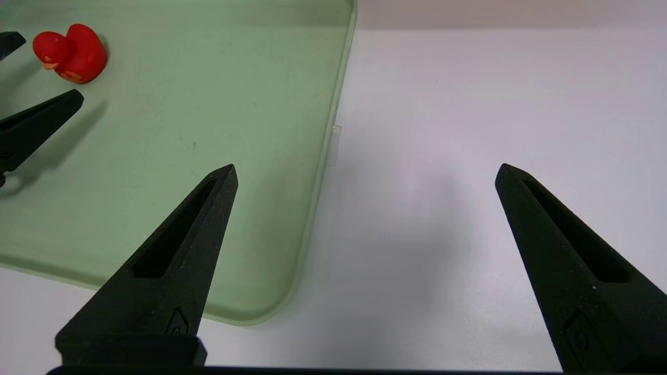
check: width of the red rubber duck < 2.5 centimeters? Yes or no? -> No
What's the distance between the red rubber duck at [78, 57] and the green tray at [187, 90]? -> 10.2 centimeters
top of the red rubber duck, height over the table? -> 4.5 centimeters
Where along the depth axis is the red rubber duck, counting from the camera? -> 28.6 centimeters
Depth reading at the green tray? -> 27.8 centimeters
